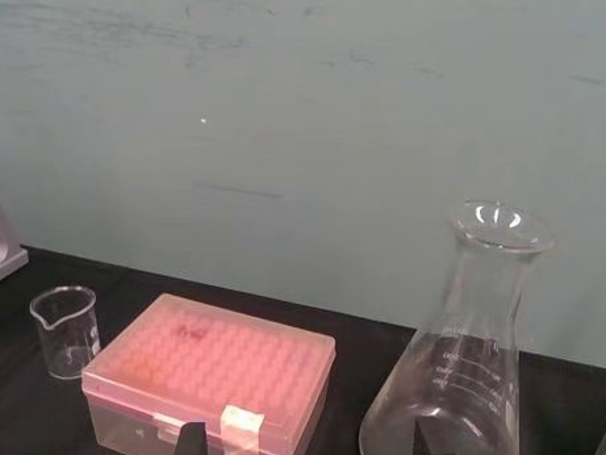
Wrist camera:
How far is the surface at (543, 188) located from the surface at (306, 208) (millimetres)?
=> around 276 millimetres
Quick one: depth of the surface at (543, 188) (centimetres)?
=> around 58.6 centimetres
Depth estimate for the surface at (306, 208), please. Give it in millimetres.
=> around 674 millimetres
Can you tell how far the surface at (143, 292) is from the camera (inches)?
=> around 16.5 inches
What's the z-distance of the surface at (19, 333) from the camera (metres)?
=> around 0.360 metres
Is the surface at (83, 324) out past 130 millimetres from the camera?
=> yes
